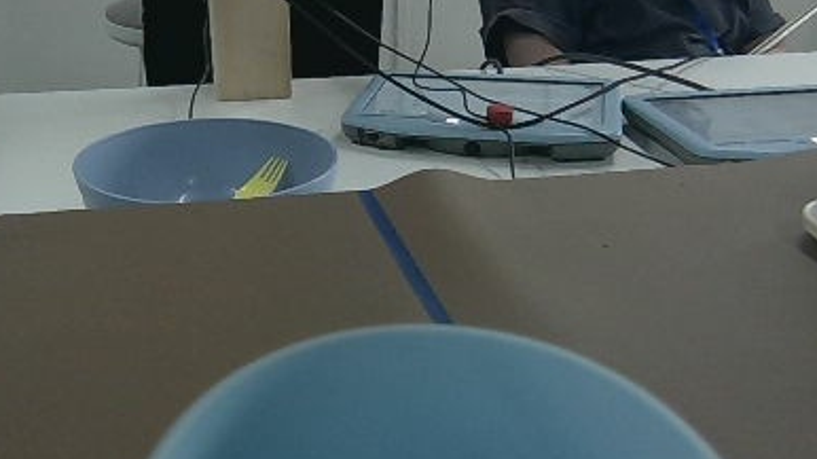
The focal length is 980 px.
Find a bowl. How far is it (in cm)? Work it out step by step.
Position in the image: (191, 159)
Edge pixels: (72, 168), (334, 151)
Size in the image = sqrt((334 - 72)^2 + (168 - 151)^2) = 263 px
Real size: about 19.6 cm
Distance = focal length * real size / size in the image = 980 * 19.6 / 263 = 73.0 cm
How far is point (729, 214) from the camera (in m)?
0.615
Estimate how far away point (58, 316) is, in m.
0.497
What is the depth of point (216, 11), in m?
1.171
